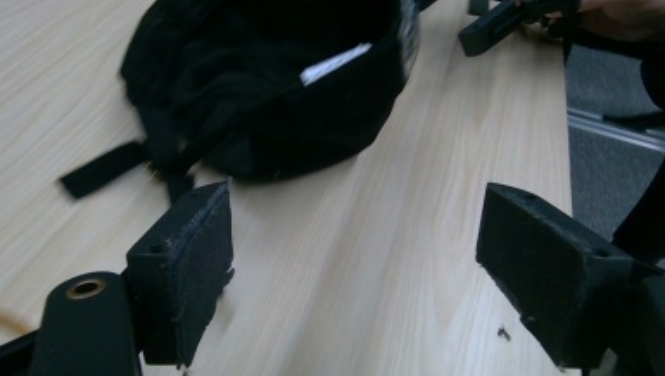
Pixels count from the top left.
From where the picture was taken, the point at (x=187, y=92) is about 10.6 inches away.
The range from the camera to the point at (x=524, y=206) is 3.3 inches.
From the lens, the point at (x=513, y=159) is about 10.6 inches away.
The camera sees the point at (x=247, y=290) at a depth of 7.9 inches.
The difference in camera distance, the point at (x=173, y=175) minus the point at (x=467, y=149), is -2.3 inches.
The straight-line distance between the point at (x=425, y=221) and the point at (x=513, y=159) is 3.6 inches.
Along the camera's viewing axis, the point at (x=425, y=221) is 9.2 inches out.
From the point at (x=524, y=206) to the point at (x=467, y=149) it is 7.8 inches.
